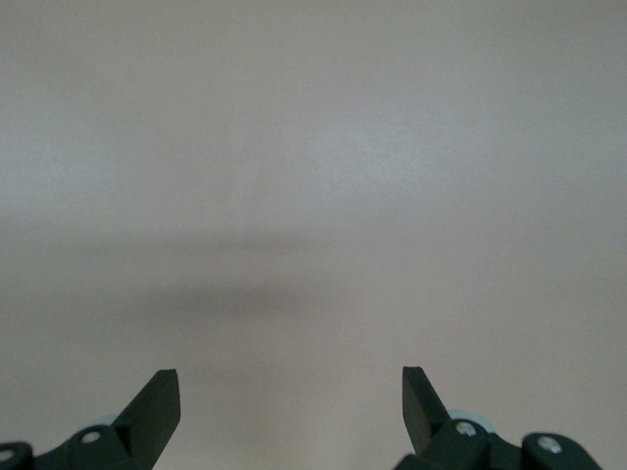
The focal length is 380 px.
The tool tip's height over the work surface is 440 millimeters.
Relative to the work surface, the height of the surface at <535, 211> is 0 millimeters.
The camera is 595 millimeters above the work surface.
